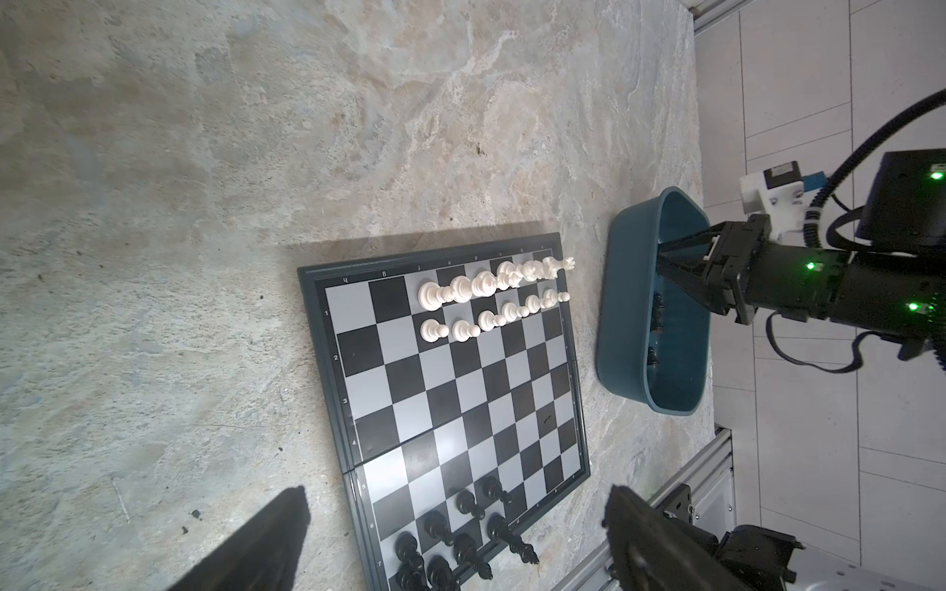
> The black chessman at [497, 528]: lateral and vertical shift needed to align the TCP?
right: 0.037m, then down: 0.189m
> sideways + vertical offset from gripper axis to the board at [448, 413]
left: 0.004m, then down: 0.094m
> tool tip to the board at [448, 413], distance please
0.168m
